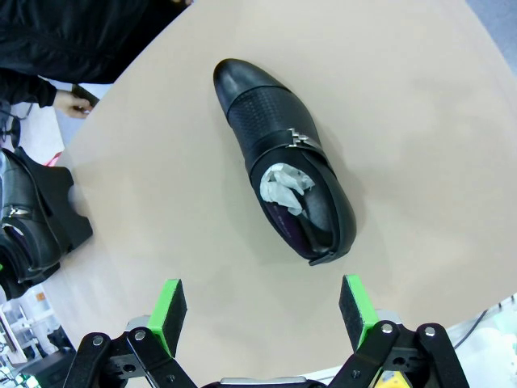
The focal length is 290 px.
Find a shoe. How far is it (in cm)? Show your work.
Pixel: (292, 137)
Edges: (248, 173), (320, 141)
Apparent size = sqrt((320 - 248)**2 + (173 - 141)**2) = 79 px
Actual size ~ 8.0 cm
Depth = focal length * actual size / apparent size = 290 * 8.0 / 79 = 29.4 cm
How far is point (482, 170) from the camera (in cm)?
27.3
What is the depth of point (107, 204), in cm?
51.3
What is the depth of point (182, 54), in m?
0.40
